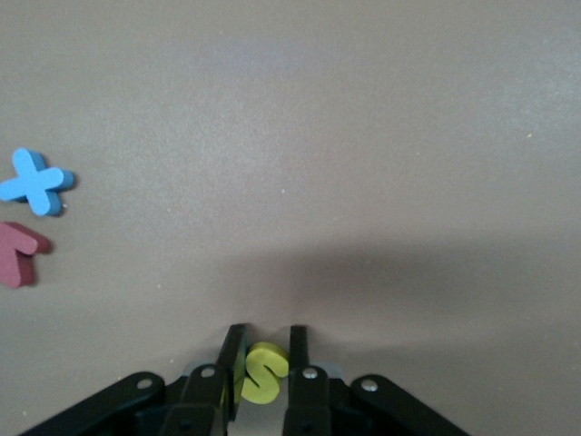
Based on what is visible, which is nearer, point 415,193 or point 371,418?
point 371,418

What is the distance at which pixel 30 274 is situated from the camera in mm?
162

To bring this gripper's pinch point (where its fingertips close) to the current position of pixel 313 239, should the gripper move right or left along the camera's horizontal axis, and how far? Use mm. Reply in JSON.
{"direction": "right", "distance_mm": 20}

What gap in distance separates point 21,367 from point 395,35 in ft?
0.758

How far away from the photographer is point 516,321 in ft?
0.517

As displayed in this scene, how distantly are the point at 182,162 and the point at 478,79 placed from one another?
0.458ft

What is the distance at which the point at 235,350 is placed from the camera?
0.136 meters

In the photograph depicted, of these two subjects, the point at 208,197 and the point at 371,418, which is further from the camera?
the point at 208,197

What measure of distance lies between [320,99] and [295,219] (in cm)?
5.5

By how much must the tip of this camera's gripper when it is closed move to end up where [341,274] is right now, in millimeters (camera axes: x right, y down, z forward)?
(33, -35, -5)

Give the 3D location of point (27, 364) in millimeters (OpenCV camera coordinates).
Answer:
(-124, 68, 163)

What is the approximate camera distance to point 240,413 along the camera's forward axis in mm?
161

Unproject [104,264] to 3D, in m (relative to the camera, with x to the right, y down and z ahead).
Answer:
(-0.087, 0.021, 0.162)

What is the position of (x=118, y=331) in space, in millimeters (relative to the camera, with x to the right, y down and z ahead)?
(-81, 52, 162)

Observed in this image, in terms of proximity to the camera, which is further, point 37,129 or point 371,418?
point 37,129

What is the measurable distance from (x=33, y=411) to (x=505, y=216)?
236 millimetres

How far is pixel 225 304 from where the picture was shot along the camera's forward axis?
0.161 metres

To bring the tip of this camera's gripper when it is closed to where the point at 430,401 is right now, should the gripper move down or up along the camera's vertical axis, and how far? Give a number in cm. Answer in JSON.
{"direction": "down", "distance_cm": 2.4}

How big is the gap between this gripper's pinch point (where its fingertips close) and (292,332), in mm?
21

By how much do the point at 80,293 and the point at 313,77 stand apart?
5.78 inches

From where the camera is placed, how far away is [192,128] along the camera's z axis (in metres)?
0.160

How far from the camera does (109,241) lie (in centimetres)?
16.2

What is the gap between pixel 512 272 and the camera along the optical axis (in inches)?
6.20

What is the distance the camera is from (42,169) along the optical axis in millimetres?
157

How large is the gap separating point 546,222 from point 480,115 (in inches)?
2.23
